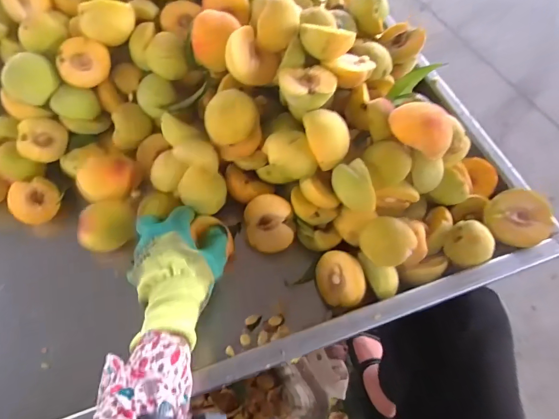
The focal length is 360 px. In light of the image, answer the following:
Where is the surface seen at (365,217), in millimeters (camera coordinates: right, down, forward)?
(97, 8, 426)

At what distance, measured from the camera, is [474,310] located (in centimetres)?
46.9

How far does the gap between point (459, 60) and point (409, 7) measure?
294mm

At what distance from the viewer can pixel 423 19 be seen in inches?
59.53

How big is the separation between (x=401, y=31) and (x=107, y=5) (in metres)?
0.388

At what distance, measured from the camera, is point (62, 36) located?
452 millimetres

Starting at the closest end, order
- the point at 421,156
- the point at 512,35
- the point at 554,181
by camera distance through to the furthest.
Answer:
1. the point at 421,156
2. the point at 554,181
3. the point at 512,35

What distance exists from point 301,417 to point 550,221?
0.440 meters

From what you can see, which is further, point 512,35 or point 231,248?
point 512,35

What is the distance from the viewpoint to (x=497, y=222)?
0.466 m

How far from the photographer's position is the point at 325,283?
0.444 m

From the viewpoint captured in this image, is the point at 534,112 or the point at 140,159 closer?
the point at 140,159

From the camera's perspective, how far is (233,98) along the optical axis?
40.2 centimetres

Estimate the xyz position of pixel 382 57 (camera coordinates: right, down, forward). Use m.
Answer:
(0.128, -0.192, 0.463)

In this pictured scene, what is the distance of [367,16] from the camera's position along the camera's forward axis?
1.634 feet

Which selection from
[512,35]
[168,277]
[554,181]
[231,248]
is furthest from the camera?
[512,35]

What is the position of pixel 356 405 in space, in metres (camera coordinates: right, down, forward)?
(0.160, 0.414, 0.789)

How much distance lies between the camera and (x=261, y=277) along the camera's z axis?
1.496 ft

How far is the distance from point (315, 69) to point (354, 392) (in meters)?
0.670

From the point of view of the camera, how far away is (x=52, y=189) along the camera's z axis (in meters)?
0.450

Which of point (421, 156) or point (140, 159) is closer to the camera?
point (421, 156)

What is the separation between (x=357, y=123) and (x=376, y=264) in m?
0.169

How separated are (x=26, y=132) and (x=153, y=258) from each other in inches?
10.00
